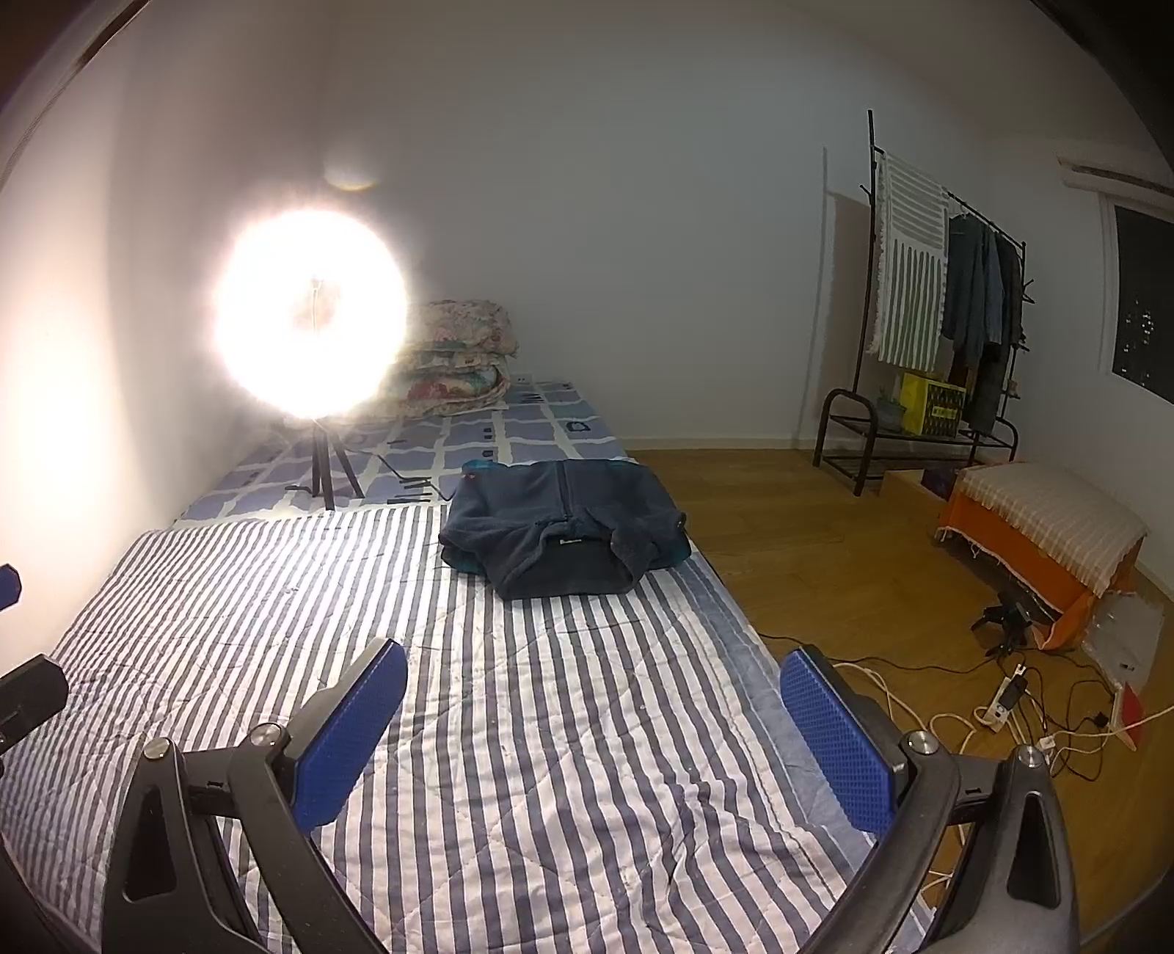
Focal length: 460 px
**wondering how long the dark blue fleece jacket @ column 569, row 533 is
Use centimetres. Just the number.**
30.4

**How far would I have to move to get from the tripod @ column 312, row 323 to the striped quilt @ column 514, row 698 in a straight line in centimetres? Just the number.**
64.5

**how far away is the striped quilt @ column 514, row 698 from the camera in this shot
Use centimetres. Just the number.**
37.1

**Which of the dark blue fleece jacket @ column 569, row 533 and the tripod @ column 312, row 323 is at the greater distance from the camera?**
tripod

